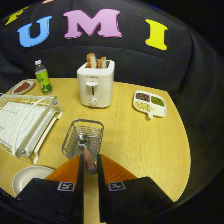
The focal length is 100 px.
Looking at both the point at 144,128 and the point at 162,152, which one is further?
the point at 144,128

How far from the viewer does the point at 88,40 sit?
431mm

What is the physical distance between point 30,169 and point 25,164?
2.08 inches

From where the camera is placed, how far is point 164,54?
0.497 meters

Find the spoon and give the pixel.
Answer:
[87,154]

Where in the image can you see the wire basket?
(82, 137)

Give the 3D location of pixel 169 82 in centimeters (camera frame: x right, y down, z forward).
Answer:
(44.9, -25.0, 65.9)

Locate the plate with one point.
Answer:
(28, 177)

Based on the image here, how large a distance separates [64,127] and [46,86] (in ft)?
0.854

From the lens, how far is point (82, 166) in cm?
10.0

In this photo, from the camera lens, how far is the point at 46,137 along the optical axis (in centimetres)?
26.3

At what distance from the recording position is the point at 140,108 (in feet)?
1.277

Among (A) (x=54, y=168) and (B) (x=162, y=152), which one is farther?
(B) (x=162, y=152)

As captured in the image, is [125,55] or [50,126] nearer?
[50,126]

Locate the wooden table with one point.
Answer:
[138,146]

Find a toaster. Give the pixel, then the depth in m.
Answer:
(95, 87), 0.312 m

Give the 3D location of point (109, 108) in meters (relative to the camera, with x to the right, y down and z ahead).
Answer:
(-0.008, -0.013, 0.385)

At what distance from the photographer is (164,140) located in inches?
11.95

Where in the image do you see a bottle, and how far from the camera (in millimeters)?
[43, 77], 351 millimeters

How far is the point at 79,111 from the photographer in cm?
36.3

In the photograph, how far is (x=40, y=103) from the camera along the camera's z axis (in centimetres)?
34.7

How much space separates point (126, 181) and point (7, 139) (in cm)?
40.7

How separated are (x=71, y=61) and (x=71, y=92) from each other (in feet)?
0.881
